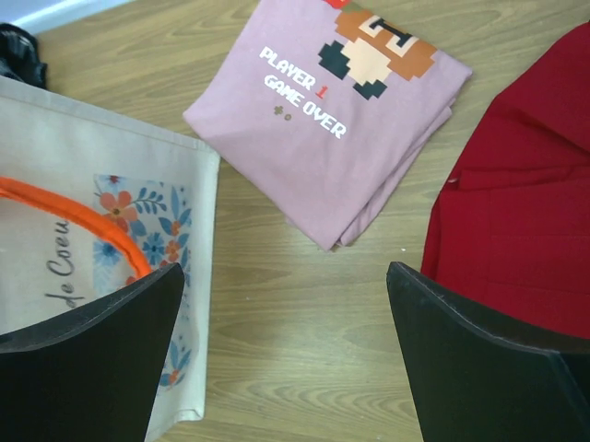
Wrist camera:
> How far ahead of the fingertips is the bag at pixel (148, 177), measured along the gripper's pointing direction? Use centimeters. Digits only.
18.3
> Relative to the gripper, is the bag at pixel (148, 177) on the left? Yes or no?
Yes
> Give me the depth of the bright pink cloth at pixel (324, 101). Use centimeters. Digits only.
37.1
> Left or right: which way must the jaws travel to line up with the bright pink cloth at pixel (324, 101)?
right
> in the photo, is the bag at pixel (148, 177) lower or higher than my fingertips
Higher
